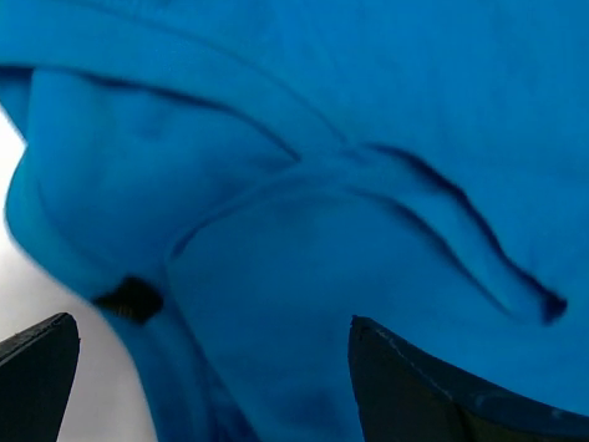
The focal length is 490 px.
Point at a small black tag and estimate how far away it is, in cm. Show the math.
Pixel: (133, 301)
Endpoints: (122, 317), (139, 278)
Apparent size = √((139 - 122)² + (317 - 278)²) = 43 px
Actual size ≈ 1.4 cm
Depth = focal length · actual size / apparent size = 490 · 1.4 / 43 = 16.0 cm
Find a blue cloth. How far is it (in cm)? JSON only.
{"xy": [303, 150], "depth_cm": 15.7}
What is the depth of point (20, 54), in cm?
13.7
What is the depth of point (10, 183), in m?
0.15
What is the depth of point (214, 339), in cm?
17.2
